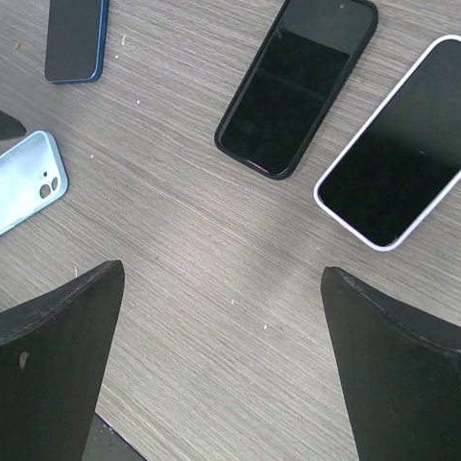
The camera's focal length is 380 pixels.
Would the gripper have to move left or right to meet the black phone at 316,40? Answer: right
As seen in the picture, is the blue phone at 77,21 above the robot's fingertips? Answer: yes
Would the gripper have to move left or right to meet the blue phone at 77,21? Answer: left
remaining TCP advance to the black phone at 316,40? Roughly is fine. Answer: 0.22 m
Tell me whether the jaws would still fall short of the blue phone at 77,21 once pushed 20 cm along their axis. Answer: yes
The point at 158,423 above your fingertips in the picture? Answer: no
